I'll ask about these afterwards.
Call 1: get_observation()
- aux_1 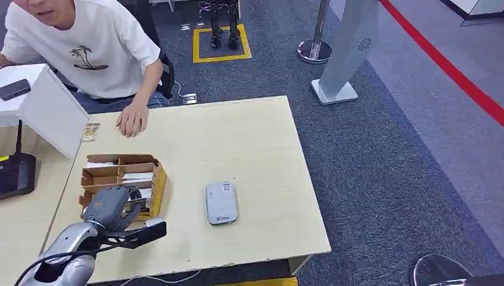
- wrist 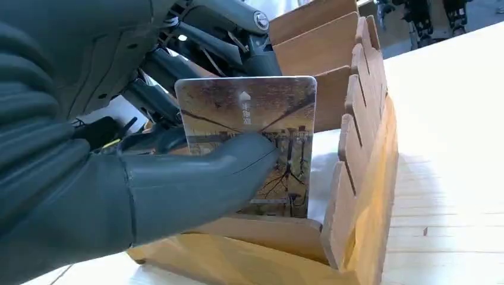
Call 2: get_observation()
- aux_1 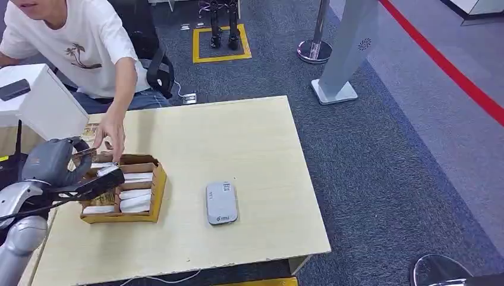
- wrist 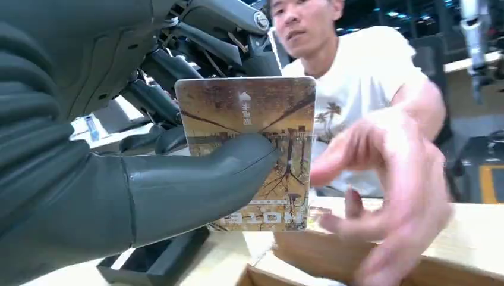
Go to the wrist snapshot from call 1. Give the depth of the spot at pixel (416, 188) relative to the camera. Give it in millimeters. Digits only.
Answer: 181
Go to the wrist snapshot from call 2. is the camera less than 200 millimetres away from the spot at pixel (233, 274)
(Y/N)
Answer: N
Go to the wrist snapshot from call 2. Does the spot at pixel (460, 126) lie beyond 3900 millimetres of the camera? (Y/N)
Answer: N
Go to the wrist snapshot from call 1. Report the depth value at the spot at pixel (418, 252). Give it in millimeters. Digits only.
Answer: 142
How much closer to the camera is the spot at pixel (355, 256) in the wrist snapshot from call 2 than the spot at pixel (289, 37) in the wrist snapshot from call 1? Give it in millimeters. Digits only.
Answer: 53
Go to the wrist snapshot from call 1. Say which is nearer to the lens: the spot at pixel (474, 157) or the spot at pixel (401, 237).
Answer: spot at pixel (401, 237)
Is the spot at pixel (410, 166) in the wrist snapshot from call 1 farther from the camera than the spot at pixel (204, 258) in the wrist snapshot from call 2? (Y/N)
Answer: N
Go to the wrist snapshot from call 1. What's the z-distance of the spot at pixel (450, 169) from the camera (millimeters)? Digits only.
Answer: 182
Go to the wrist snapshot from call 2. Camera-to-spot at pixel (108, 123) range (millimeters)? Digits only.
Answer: 781
